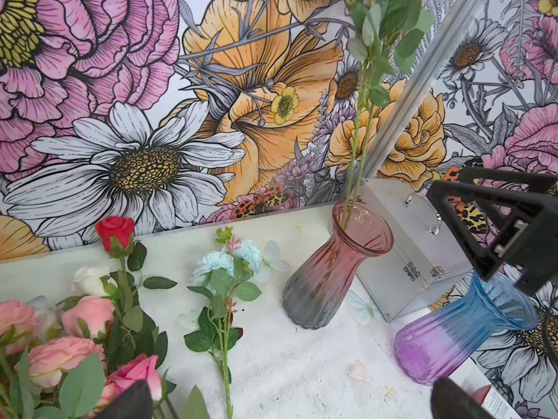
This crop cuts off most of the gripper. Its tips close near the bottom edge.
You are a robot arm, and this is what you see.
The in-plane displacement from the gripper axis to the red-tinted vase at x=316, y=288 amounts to 4 cm right and 19 cm down.
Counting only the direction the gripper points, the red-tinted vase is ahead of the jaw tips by 32 cm.
